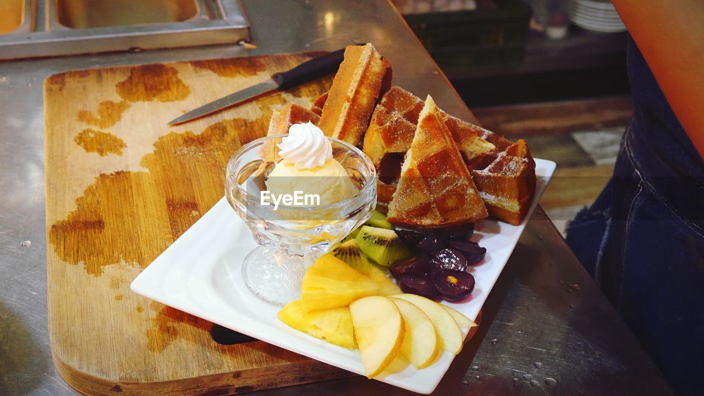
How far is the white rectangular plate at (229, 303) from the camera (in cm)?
41.0
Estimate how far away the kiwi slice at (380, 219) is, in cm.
47.3
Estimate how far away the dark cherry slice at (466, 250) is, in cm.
43.3
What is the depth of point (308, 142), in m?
0.421
